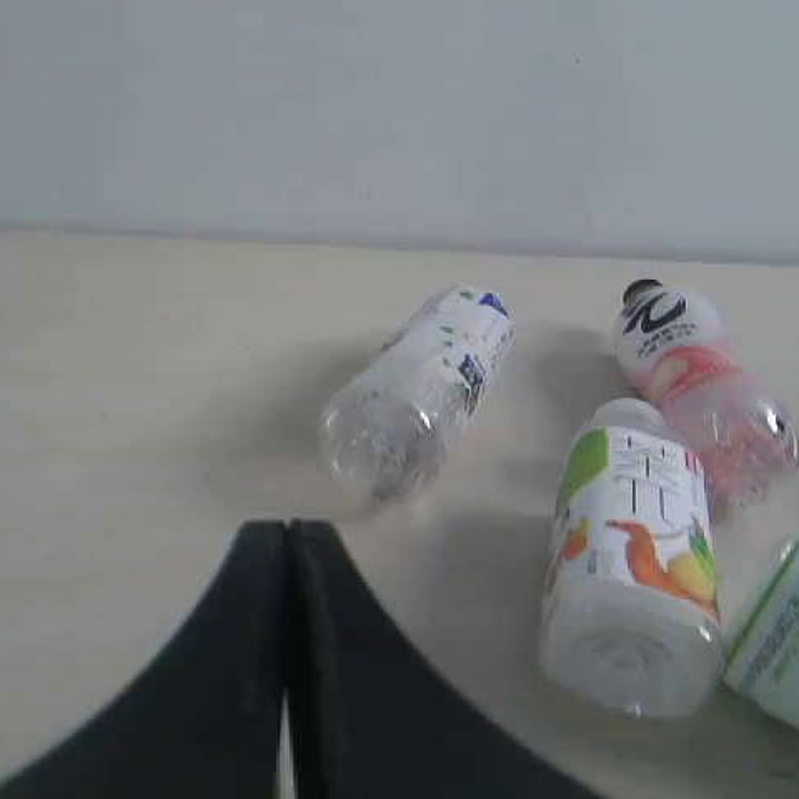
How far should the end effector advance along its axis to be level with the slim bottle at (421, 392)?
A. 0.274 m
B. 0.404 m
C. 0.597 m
A. 0.274 m
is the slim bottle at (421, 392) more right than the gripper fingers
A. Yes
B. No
A. Yes
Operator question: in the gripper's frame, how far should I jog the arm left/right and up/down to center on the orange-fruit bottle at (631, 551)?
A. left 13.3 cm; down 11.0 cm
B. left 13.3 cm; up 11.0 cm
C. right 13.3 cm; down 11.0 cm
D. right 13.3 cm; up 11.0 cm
C. right 13.3 cm; down 11.0 cm
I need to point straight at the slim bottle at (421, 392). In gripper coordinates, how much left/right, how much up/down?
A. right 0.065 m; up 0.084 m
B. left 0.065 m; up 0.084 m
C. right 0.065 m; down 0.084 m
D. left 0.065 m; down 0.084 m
C. right 0.065 m; down 0.084 m
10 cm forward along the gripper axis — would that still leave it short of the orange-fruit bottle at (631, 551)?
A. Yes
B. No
A. Yes
